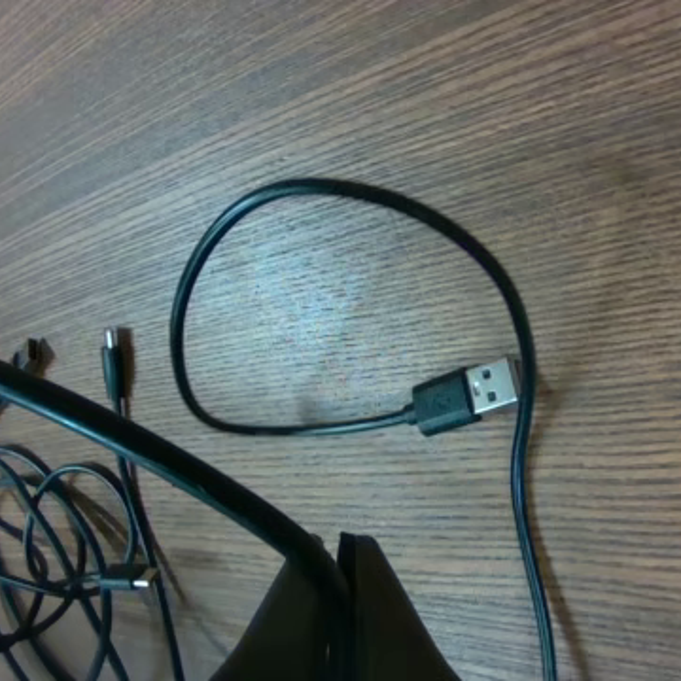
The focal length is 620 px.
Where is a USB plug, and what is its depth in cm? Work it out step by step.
Pixel: (470, 390)
Endpoints: (413, 413), (517, 378)
Apparent size = sqrt((517 - 413)**2 + (413 - 378)**2) = 110 px
Actual size ~ 3.0 cm
Depth = focal length * actual size / apparent size = 620 * 3.0 / 110 = 16.9 cm
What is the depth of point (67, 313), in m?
0.261
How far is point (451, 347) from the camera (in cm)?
16.7
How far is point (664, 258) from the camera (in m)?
0.137
